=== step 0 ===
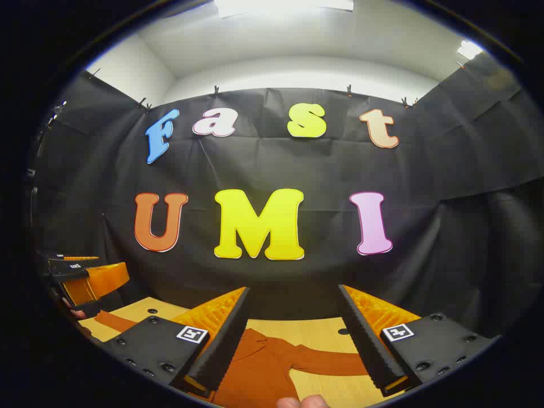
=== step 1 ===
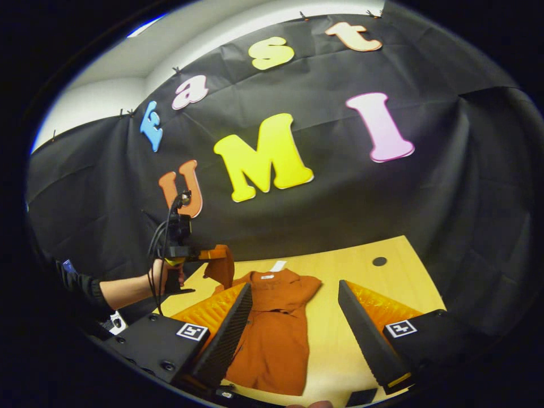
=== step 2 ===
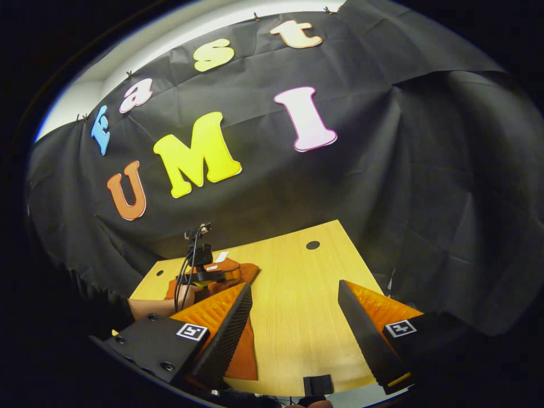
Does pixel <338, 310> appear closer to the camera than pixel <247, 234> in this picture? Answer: yes
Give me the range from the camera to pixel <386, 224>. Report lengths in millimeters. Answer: Its depth is about 754 mm.
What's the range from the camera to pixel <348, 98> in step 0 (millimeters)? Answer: The depth is 870 mm.
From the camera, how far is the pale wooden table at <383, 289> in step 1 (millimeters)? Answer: Roughly 412 mm.
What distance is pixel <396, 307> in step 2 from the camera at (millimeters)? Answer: Its depth is about 80 mm.
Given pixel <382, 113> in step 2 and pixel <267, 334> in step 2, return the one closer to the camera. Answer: Pixel <267, 334> in step 2 is nearer.
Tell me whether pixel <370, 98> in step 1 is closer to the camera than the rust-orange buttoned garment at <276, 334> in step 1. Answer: no
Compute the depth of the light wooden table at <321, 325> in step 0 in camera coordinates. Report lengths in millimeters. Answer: About 592 mm from the camera.
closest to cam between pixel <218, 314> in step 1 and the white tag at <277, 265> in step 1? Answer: Pixel <218, 314> in step 1 is nearer.
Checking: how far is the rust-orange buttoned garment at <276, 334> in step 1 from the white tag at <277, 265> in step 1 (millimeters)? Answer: About 405 mm.
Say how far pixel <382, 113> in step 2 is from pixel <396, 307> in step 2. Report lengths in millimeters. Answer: About 810 mm apart.
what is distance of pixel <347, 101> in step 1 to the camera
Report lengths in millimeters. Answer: 533 mm, roughly.
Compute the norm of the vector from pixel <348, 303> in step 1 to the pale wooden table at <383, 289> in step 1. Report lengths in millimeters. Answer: Straight line: 461 mm.
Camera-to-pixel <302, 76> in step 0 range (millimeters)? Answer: Depth: 937 mm.
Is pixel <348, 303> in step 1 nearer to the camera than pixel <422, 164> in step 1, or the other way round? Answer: Looks like pixel <348, 303> in step 1.
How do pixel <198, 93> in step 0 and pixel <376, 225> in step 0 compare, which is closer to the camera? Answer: Pixel <376, 225> in step 0 is nearer.
